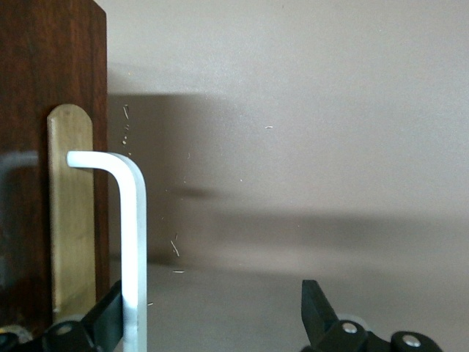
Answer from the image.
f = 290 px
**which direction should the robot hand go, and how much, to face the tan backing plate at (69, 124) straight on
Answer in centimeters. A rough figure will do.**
left by 7 centimeters, up by 9 centimeters

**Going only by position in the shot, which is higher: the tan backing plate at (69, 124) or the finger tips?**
the tan backing plate at (69, 124)

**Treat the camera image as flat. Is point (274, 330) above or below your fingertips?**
below

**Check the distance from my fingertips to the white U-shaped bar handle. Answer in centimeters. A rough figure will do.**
8 centimeters

